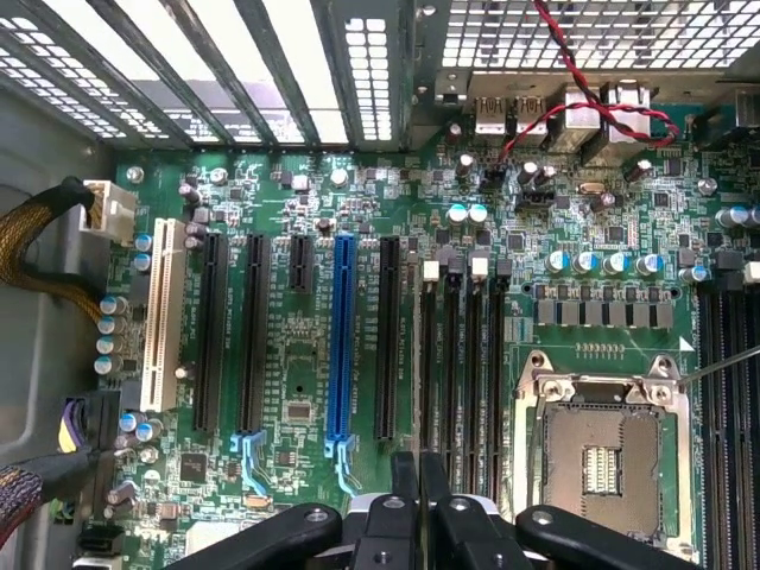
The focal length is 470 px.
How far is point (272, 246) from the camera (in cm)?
22.2
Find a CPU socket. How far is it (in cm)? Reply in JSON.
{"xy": [599, 457], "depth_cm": 20.5}
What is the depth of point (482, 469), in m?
0.207
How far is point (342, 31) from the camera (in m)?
0.135
